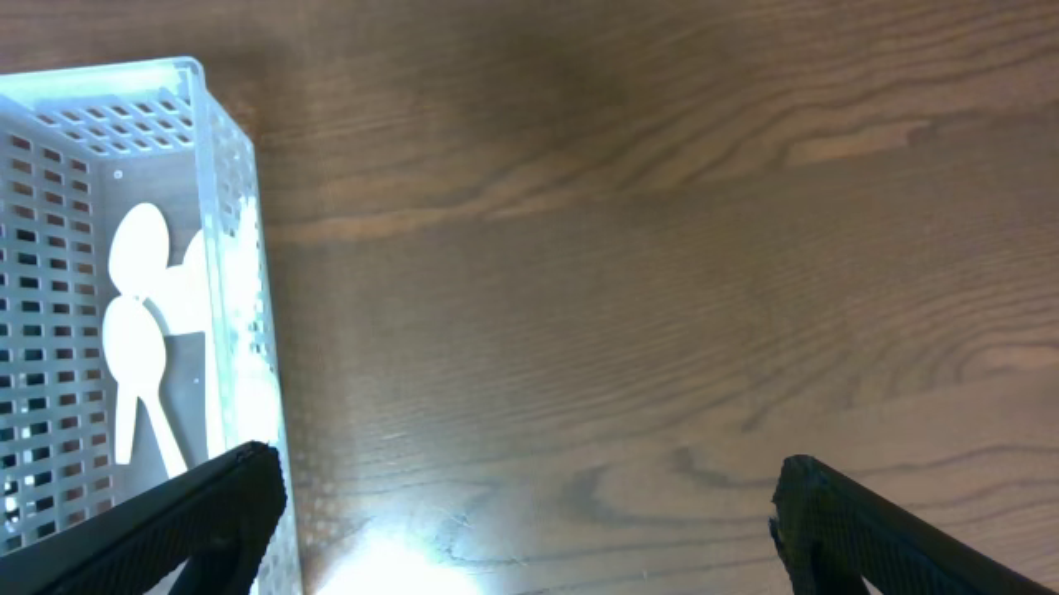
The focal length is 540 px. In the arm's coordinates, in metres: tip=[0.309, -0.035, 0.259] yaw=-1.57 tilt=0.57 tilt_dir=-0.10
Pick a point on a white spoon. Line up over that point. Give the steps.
White spoon: pixel (138, 261)
Spot straight below the gripper: (499, 401)
Gap right in the image ≈ -0.240 m
Gap up in the image ≈ 0.088 m
Image right, in the arm's axes = (cos(yaw), sin(yaw)) = (cos(-1.57), sin(-1.57)) = (0.001, -1.000)
Image up, in the arm's axes = (-sin(yaw), cos(yaw)) = (1.000, 0.001)
Move = gap right × image right + gap up × image up = -0.240 × (0.001, -1.000) + 0.088 × (1.000, 0.001) = (0.088, 0.240) m
Goal = tip + move = (0.309, -0.035) + (0.088, 0.240) = (0.397, 0.205) m
Length of the move = √(0.088² + 0.240²) = 0.256 m
Lined up already (within 0.02 m)? 0.256 ≥ 0.02, so no
